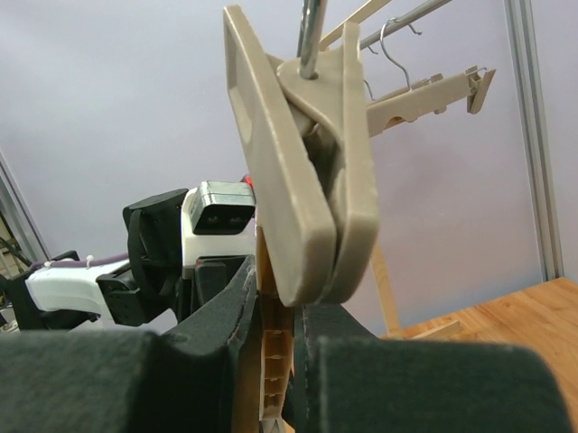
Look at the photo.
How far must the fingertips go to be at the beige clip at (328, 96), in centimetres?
7.6

